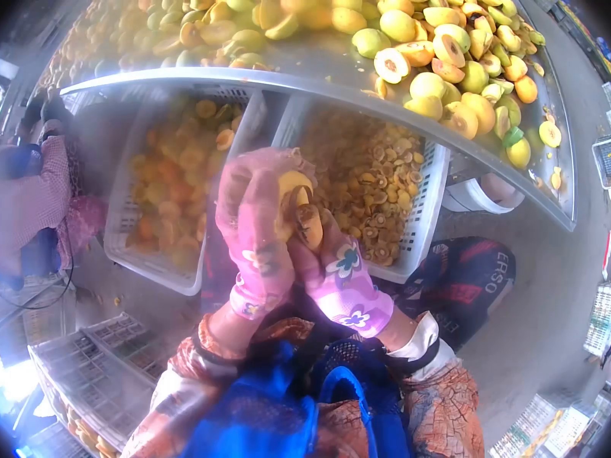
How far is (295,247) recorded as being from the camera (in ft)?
0.691

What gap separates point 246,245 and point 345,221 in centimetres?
40.8

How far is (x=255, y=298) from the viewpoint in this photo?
0.196m

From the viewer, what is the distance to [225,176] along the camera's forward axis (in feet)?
0.548

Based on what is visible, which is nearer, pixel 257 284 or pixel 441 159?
pixel 257 284

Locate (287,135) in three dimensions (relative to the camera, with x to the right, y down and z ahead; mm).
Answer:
(-38, -203, 480)

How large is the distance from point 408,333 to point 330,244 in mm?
144

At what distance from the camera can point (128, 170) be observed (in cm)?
52.8

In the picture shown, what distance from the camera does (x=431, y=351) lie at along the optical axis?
22.7cm

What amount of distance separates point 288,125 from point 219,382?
0.485m

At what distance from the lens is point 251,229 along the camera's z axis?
15.3 centimetres

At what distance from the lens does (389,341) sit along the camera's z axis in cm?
22.7

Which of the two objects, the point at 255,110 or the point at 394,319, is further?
the point at 255,110

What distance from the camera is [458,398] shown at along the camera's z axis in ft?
0.593

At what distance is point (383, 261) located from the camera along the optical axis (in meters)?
0.536

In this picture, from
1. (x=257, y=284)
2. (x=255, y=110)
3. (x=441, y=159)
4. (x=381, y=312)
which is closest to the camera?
(x=257, y=284)

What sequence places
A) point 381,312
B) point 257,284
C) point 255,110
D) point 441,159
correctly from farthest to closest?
point 255,110, point 441,159, point 381,312, point 257,284

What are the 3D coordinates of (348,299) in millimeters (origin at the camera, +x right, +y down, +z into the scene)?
(40, 66, 211)

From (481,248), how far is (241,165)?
32.0cm

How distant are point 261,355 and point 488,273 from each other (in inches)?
13.50

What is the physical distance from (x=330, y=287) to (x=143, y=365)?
2.406ft

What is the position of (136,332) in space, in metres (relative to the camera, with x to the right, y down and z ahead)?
(-0.682, 0.413, 0.693)
